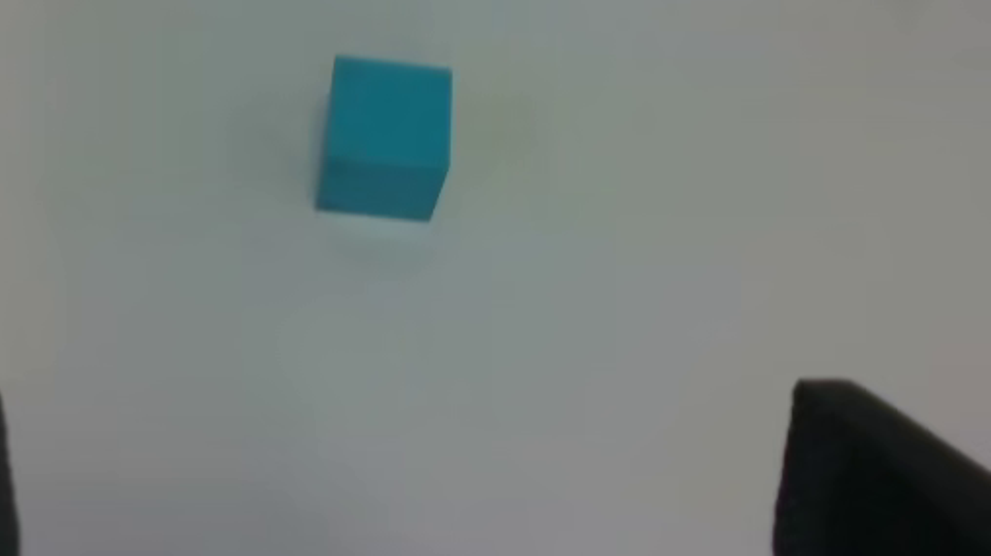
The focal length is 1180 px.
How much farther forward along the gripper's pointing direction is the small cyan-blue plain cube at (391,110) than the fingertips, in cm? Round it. 22
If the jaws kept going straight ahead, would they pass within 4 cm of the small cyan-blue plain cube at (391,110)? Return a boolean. False
